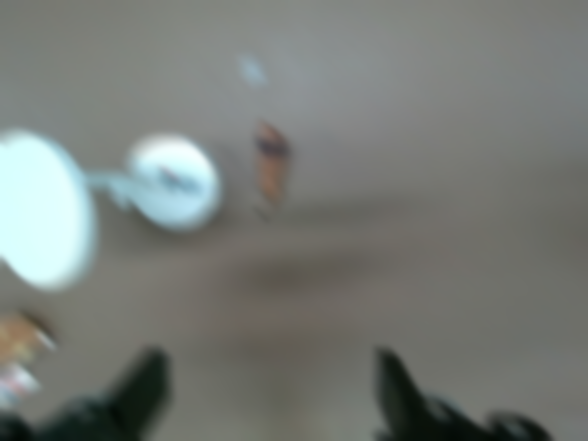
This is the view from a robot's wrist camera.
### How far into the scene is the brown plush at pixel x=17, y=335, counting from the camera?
Around 53.3 cm.

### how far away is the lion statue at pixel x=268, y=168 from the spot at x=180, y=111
That's roughly 15.2 cm.

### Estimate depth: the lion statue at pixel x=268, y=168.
Looks like 44.6 cm.

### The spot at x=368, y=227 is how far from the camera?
Roughly 51.9 cm from the viewpoint.

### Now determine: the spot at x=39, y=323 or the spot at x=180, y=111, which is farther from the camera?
The spot at x=39, y=323, by depth.

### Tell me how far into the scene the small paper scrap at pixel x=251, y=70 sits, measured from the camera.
46.7 cm.

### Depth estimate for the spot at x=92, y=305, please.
Roughly 55.0 cm from the viewpoint.

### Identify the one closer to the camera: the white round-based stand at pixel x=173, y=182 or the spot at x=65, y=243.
That would be the spot at x=65, y=243.

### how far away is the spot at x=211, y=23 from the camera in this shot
Its depth is about 45.4 cm.

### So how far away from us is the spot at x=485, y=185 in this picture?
Depth: 50.3 cm.

